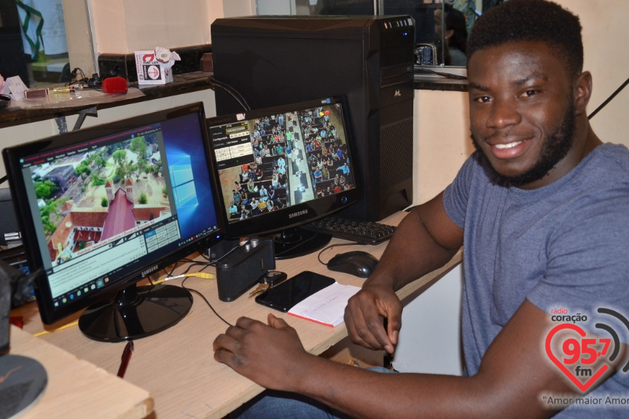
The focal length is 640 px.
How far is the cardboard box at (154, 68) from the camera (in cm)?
243.9
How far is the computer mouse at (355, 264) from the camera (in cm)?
163.9
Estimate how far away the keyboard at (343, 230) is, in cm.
186.2
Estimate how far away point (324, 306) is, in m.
1.45
